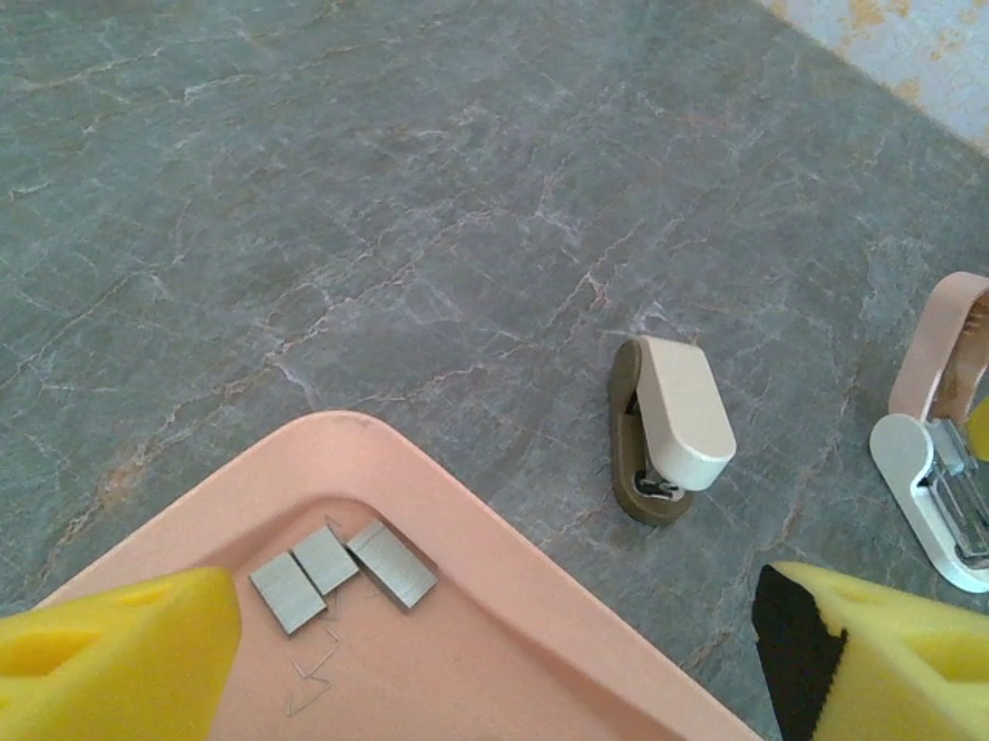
the stapler at (x=671, y=431) separation from fingertips: 4 inches
gripper aim correction toward the salmon-pink shallow rectangular plastic tray at (x=510, y=652): right 0 inches, down 3 inches
